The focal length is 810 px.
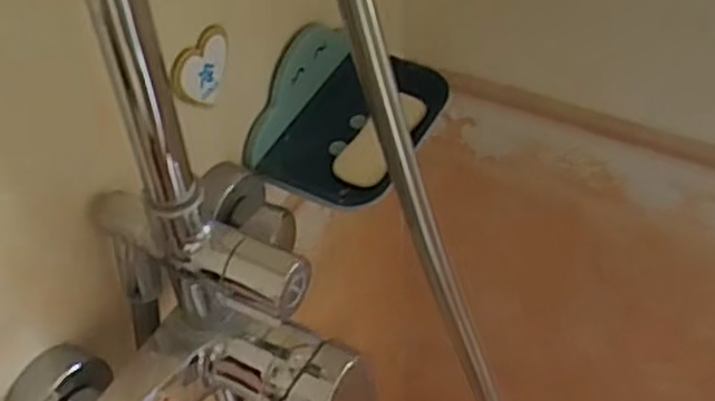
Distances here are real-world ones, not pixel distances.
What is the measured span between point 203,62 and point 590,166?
0.375 metres

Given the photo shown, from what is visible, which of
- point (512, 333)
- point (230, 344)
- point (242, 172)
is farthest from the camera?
point (512, 333)

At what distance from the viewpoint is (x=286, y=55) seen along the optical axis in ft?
1.672

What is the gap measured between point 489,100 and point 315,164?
0.702 feet

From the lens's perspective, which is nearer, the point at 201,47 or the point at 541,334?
the point at 201,47

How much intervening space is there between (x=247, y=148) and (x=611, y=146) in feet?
1.001

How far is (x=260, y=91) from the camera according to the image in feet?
1.663

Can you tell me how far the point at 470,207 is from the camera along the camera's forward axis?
78.6 centimetres

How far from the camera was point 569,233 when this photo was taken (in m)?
0.751

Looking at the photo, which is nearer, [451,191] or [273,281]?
[273,281]

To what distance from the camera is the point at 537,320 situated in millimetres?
845

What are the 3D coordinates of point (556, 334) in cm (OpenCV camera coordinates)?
(20.3, 13.8, 84.2)

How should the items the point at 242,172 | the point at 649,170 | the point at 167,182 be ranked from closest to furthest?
1. the point at 167,182
2. the point at 242,172
3. the point at 649,170

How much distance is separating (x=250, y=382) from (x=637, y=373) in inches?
20.75

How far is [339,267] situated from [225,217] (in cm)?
28.1

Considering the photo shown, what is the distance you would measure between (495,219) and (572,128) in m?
0.154

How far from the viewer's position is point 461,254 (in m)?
0.837

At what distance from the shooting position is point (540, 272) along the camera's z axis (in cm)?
79.7

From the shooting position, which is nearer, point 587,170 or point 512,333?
point 587,170

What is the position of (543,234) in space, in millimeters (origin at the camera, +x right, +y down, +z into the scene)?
(173, 32, 766)

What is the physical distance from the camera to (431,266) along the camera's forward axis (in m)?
0.442

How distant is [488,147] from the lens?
0.711 metres

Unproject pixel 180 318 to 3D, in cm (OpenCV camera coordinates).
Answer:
(-9.1, 6.1, 41.2)
